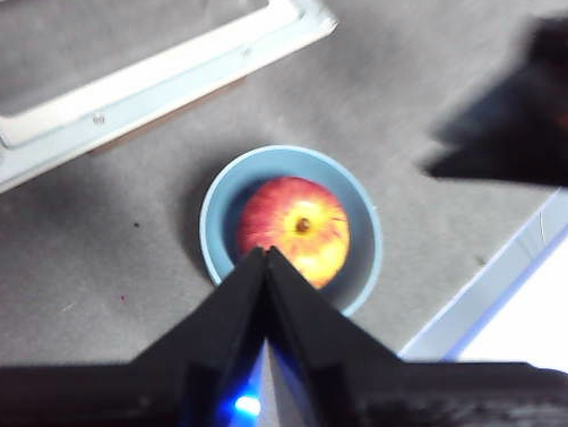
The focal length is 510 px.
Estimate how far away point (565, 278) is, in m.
0.436
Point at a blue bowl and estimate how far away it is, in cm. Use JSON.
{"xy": [239, 180], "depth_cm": 35.9}
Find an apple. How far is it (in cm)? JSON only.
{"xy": [292, 214], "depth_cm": 32.0}
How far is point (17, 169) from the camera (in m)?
0.305
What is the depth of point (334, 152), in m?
0.425
